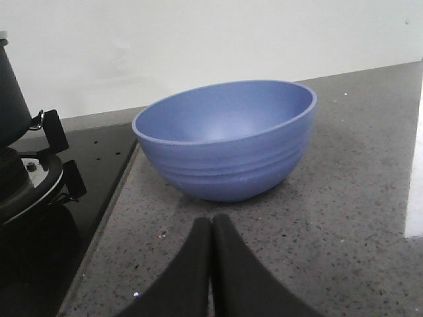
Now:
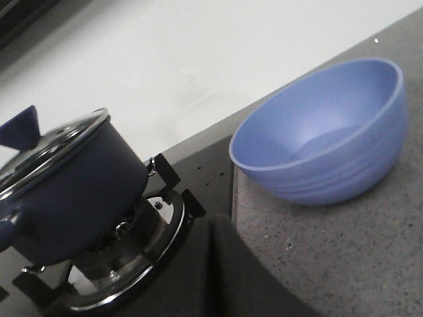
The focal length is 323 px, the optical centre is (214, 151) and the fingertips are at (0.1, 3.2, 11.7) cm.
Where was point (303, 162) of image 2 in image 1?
[204, 143]
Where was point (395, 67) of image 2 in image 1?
[311, 92]
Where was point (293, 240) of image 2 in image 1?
[169, 229]
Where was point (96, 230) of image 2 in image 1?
out of view
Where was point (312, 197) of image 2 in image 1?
[202, 185]
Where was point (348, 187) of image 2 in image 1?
[239, 185]
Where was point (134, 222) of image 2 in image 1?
out of view
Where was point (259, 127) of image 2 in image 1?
[172, 112]
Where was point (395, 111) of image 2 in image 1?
[302, 126]
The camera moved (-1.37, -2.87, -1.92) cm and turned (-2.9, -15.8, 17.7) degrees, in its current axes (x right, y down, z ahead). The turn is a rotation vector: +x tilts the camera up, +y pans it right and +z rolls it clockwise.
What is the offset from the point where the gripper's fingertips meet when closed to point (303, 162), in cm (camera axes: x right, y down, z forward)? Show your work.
Match in image 1: (204, 143)
Lens distortion: small
With the camera's turn undone = (204, 143) rotated by (2.9, 15.8, -17.7) degrees = (289, 116)
Disparity in y = 116 - 162 = -46 px
Pixels from centre = 116 - 151 = -35 px
Depth = (focal length * move down - pixels from centre * move ahead) / disparity = (323 * (-2.87) - (-35) * (-1.92)) / (-46) = (-927.01 - 67.2) / (-46) = -994.21 / (-46) = 21.6 cm
Right of the camera = (x - centre x) * depth / focal length = (303 - 214) * 21.6 / 323 = 6.0 cm
Down from the camera = (y - centre y) * depth / focal length = (162 - 151) * 21.6 / 323 = 0.7 cm
Offset = (right, down, depth) - fingertips = (6.0, 0.7, 21.6) - (0.1, 3.2, 11.7) = (5.9, -2.5, 9.9) cm
Between the fingers? no
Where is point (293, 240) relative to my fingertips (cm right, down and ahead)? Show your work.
Match in image 1: (169, 229)
Lens distortion: small
With the camera's turn undone = (169, 229) rotated by (2.9, 15.8, -17.7) degrees = (281, 209)
Disparity in y = 209 - 240 = -31 px
Pixels from centre = 209 - 151 = 58 px
Depth = (focal length * move down - pixels from centre * move ahead) / disparity = (323 * (-2.87) - 58 * (-1.92)) / (-31) = (-927.01 - (-111.36)) / (-31) = -815.65 / (-31) = 26.3 cm
Right of the camera = (x - centre x) * depth / focal length = (293 - 214) * 26.3 / 323 = 6.4 cm
Down from the camera = (y - centre y) * depth / focal length = (240 - 151) * 26.3 / 323 = 7.2 cm
Offset = (right, down, depth) - fingertips = (6.4, 7.2, 26.3) - (0.1, 3.2, 11.7) = (6.3, 4.0, 14.6) cm
Between the fingers? no
